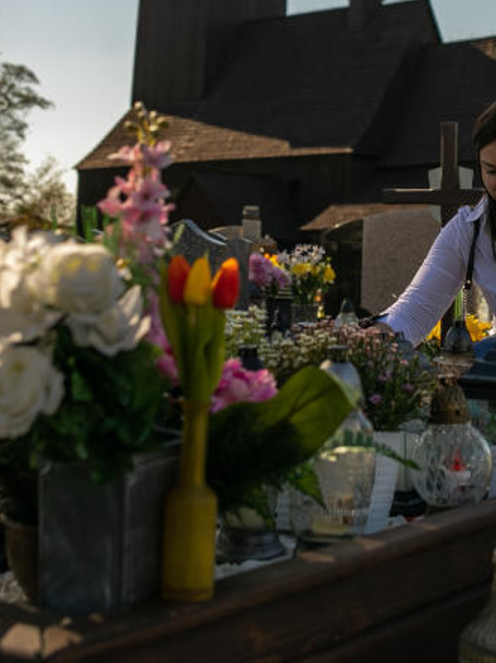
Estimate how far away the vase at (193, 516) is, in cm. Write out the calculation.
Endpoints: (189, 405), (182, 602)
Real size: about 35.9 cm
Apparent size = sqrt((189 - 182)^2 + (602 - 405)^2) = 197 px
Focal length: about 1220 px
Depth = focal length * real size / apparent size = 1220 * 35.9 / 197 = 222.3 cm
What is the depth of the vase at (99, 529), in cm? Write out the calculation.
Endpoints: (84, 466), (84, 616)
Real size: about 26.8 cm
Apparent size = 616 - 466 = 150 px
Depth = focal length * real size / apparent size = 1220 * 26.8 / 150 = 218.0 cm
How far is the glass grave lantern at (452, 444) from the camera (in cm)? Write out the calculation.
Endpoints: (448, 378), (454, 508)
Real size: about 34.5 cm
Apparent size = sqrt((454 - 448)^2 + (508 - 378)^2) = 130 px
Depth = focal length * real size / apparent size = 1220 * 34.5 / 130 = 323.8 cm
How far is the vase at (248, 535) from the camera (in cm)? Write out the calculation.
Endpoints: (217, 547), (286, 547)
Real size: about 15.8 cm
Apparent size = 286 - 217 = 69 px
Depth = focal length * real size / apparent size = 1220 * 15.8 / 69 = 279.4 cm
